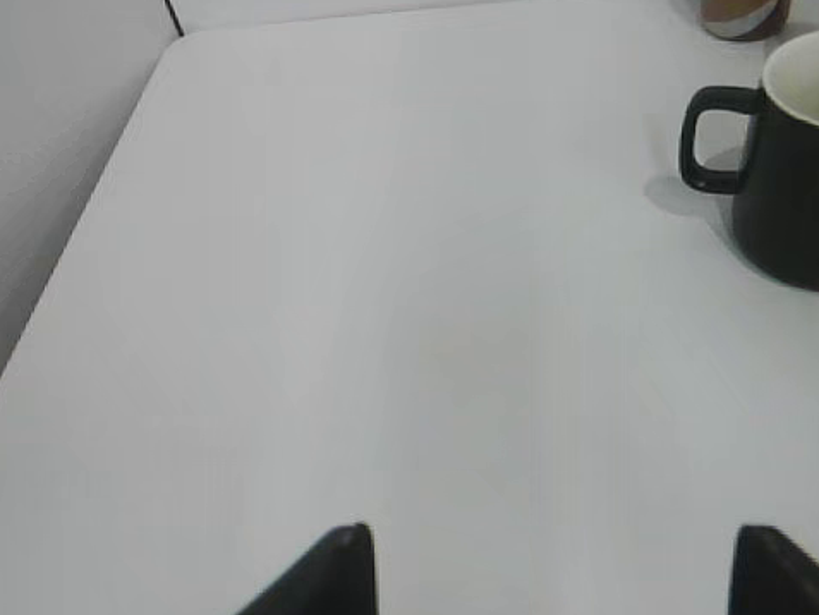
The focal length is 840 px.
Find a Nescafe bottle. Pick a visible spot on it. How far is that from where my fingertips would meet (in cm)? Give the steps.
Where the fingertips would meet: pixel (548, 609), depth ≈ 12.0 cm
Nescafe bottle: pixel (744, 9), depth ≈ 52.6 cm
Ahead = object depth - fingertip depth = 52.6 - 12.0 = 40.6 cm
Right of the fingertips ≈ 13.0 cm
Down from the fingertips ≈ -25.2 cm
Distance = √(ahead² + right² + down²) = √(40.6² + 13.0² + (-25.2)²) = 49.5 cm
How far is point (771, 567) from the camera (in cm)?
10.3
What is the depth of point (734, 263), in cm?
40.7
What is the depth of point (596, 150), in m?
0.48
